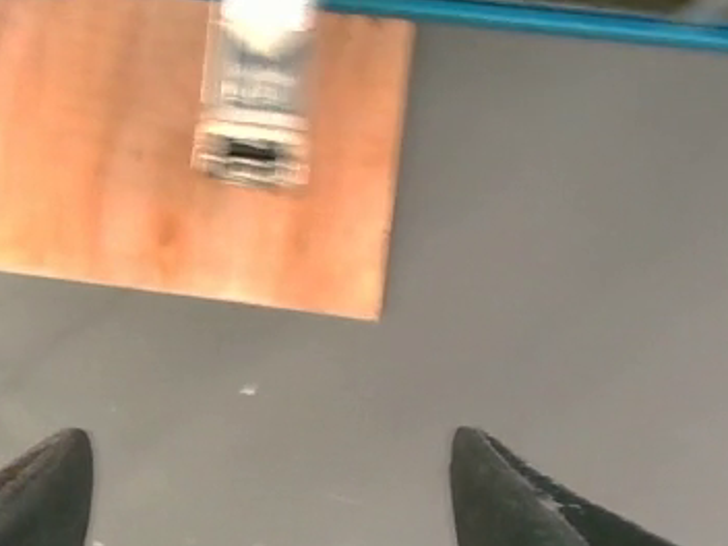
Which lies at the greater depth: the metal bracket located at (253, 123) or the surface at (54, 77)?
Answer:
The surface at (54, 77) is the more distant one.
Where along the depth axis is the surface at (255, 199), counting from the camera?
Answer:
Depth: 0.408 meters.
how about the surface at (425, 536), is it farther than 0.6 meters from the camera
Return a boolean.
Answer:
false
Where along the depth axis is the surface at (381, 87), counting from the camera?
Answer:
It's roughly 0.427 meters from the lens.
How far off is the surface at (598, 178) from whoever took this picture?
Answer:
The surface at (598, 178) sits about 0.447 meters away.
